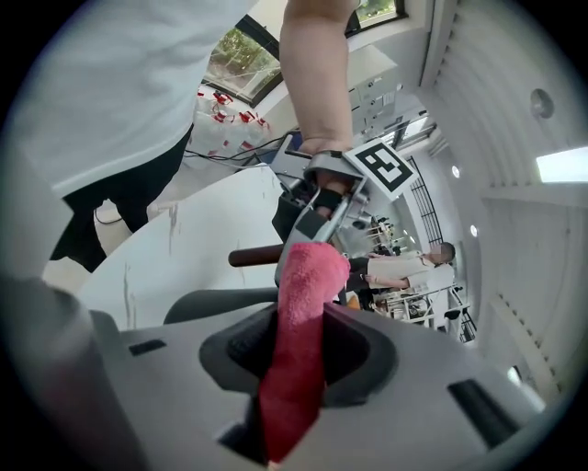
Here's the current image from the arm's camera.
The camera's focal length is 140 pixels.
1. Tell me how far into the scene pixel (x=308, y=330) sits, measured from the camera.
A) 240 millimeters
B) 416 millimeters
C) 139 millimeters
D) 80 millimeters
D) 80 millimeters
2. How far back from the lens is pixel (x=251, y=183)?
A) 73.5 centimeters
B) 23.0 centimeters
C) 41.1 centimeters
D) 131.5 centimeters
C) 41.1 centimeters
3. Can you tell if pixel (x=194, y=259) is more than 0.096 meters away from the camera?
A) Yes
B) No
A) Yes
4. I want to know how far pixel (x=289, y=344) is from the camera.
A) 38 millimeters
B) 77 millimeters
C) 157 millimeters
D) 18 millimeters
B) 77 millimeters
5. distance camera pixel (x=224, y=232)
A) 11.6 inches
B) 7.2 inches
A) 11.6 inches
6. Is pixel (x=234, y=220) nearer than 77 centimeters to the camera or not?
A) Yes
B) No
A) Yes
